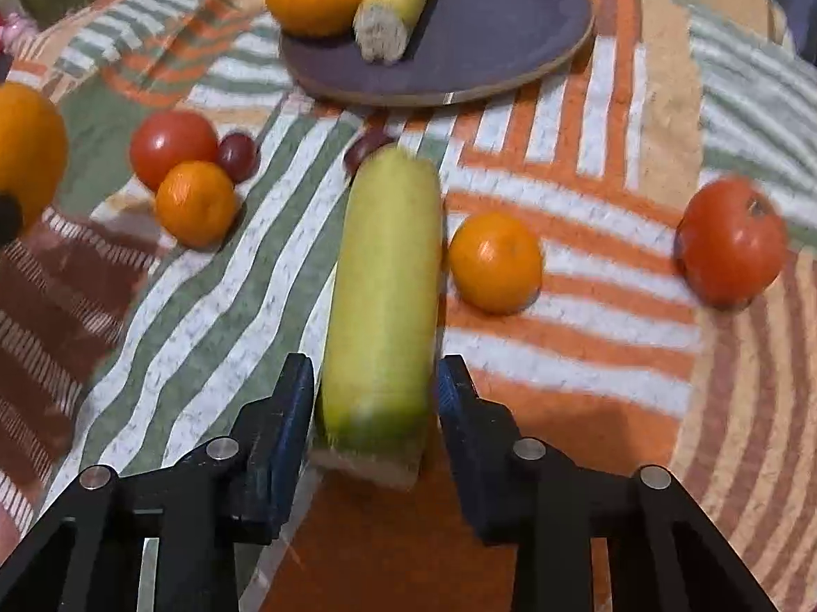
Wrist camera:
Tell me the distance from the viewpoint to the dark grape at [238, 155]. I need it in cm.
19.6

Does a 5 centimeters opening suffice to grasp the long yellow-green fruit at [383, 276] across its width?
Yes.

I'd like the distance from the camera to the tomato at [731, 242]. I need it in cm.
11.2

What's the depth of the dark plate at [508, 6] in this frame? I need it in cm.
21.9

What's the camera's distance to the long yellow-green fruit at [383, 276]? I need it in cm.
12.6

